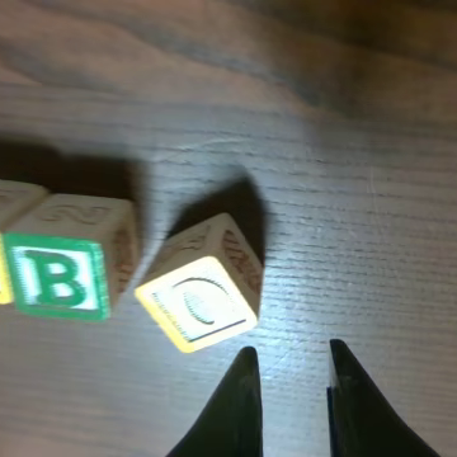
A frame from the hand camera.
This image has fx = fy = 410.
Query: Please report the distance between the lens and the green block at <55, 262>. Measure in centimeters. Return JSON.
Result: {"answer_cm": 12}
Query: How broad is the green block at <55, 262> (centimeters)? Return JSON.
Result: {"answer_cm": 3}
